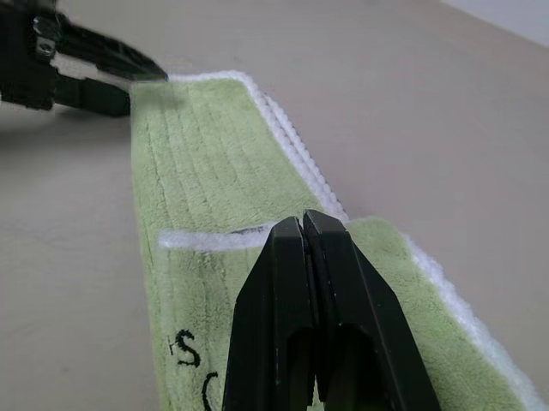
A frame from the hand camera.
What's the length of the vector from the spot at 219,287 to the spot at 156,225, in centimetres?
approximately 5.8cm
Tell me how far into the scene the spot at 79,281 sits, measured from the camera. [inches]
approximately 6.5in
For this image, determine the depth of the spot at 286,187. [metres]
approximately 0.214m
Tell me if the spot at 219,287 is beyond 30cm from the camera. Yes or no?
no
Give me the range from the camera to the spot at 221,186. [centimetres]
approximately 20.9cm
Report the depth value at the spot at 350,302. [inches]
approximately 2.4in
